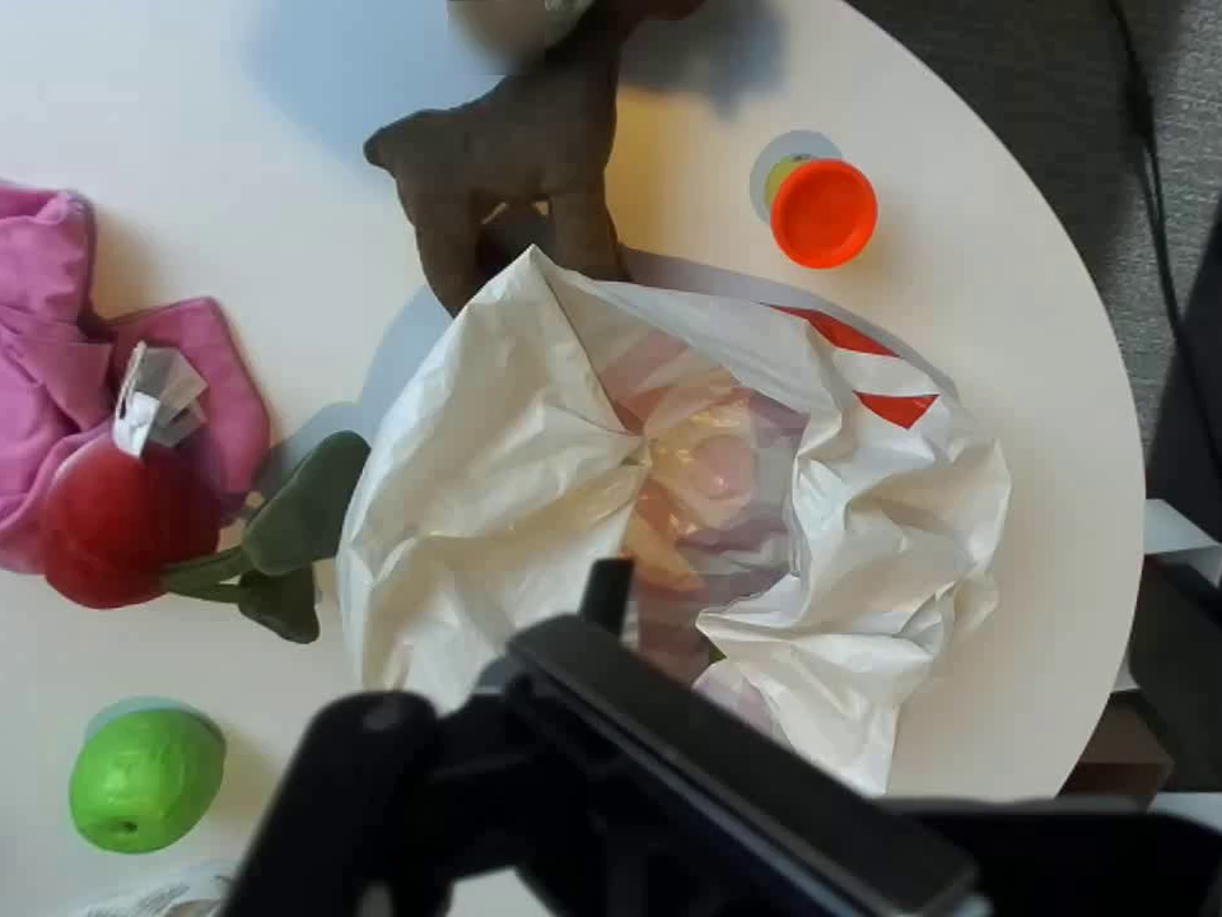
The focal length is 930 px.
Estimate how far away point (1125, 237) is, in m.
1.361
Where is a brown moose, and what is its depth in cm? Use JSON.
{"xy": [518, 158], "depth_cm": 41.0}
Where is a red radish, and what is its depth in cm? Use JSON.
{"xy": [125, 522], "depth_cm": 41.8}
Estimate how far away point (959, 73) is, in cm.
124.2
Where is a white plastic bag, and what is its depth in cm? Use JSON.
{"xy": [467, 497], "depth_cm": 44.4}
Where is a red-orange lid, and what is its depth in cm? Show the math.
Position in the image: (824, 212)
Endpoints: (785, 253), (863, 175)
Span in pixels = √((863 − 785)² + (253 − 175)²) = 110 px
Real span ≈ 5.1 cm
Distance from the camera = focal length × real span / span in pixels = 930 × 5.1 / 110 = 43.1 cm
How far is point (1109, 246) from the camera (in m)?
1.365
